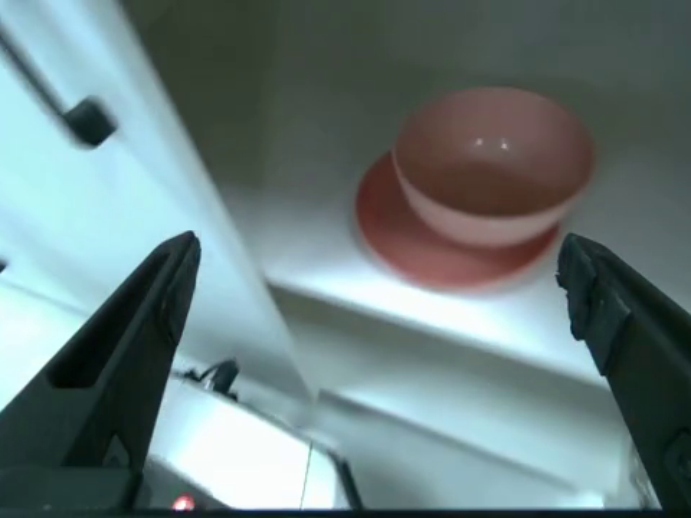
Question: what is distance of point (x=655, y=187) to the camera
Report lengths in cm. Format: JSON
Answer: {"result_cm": 37.2}

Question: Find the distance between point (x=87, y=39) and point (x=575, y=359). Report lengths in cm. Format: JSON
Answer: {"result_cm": 33.3}

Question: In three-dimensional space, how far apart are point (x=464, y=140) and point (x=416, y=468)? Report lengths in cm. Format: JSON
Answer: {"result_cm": 47.7}

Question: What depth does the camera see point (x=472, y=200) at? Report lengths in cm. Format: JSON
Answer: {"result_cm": 38.3}

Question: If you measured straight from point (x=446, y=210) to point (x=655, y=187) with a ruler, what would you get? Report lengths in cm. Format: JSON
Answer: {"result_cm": 19.5}

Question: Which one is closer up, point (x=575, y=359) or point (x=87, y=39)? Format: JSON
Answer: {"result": "point (x=87, y=39)"}

